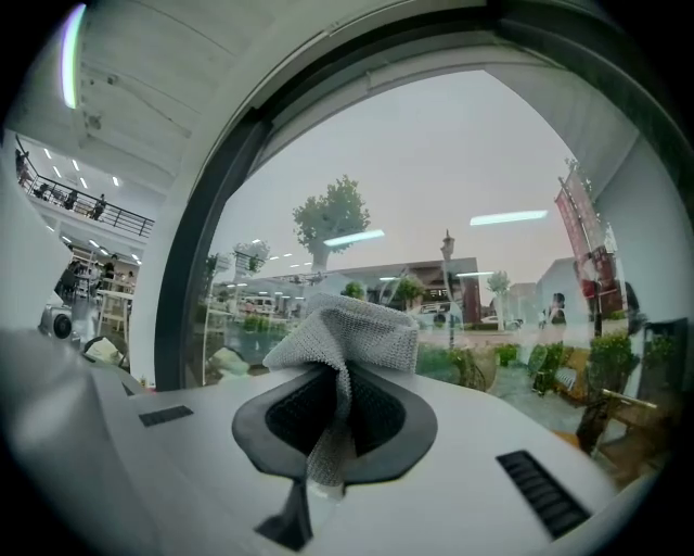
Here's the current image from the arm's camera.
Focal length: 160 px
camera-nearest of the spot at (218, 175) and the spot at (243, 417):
the spot at (243, 417)
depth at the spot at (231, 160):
71cm
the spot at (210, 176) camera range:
62cm
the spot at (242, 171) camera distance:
79cm
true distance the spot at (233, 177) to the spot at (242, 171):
9cm
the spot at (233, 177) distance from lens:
75cm
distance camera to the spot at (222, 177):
68cm
